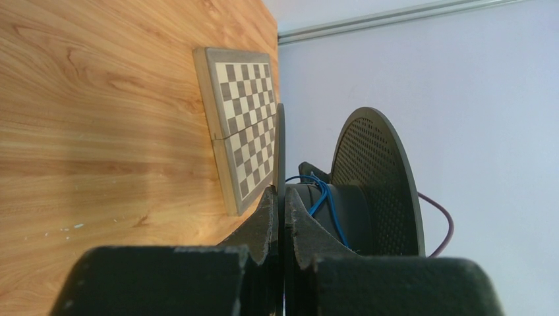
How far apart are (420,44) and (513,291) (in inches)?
27.07

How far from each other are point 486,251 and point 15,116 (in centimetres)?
92.6

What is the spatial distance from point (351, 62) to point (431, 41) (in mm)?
220

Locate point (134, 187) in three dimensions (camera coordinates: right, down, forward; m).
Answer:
(-0.171, 0.030, 0.322)

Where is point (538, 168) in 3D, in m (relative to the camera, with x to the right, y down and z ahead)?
(0.630, 0.020, 0.700)

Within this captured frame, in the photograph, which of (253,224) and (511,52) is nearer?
(253,224)

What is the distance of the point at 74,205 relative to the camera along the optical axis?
0.844 ft

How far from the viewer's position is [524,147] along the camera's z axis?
710mm

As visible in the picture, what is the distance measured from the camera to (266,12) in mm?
762

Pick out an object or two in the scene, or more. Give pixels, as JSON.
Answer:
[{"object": "thin blue cable", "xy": [319, 204]}]

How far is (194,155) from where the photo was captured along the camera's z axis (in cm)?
43.1

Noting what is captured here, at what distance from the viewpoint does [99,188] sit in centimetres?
28.1

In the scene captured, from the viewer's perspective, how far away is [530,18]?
71.8 centimetres

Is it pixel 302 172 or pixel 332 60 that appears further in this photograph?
pixel 332 60

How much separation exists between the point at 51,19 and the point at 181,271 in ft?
1.045

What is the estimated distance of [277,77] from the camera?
0.811 metres

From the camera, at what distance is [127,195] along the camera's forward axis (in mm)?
314
